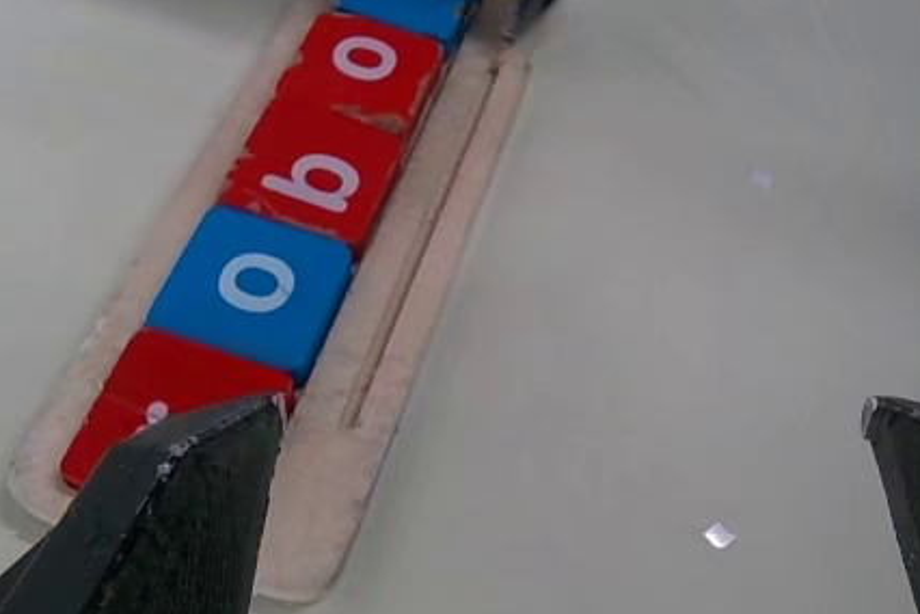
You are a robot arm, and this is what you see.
If the blue block at pixel (255, 284) were pushed directly toward the centre of the photo, which way would it move in the image, left or right?
right
Reading the picture downward from its upper edge, which comes last, the red block at pixel (366, 70) or the blue block at pixel (255, 284)?
the blue block
